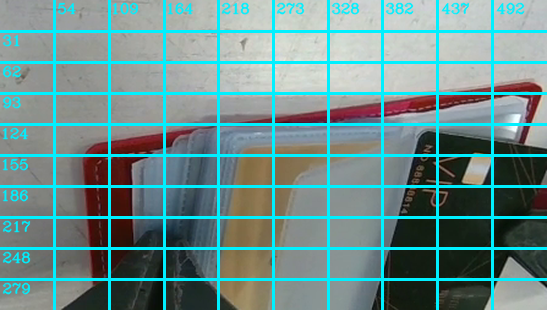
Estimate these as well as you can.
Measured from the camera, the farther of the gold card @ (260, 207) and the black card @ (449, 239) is the black card.
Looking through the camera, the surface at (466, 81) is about 18.6 centimetres away.
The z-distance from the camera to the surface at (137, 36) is 12.1 centimetres.
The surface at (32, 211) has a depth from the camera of 12.7 centimetres.
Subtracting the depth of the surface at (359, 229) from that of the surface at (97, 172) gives -5.0 centimetres.
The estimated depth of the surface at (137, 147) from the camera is 13.3 centimetres.
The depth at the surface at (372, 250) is 18.7 centimetres.
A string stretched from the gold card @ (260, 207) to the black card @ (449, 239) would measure 8.2 centimetres.
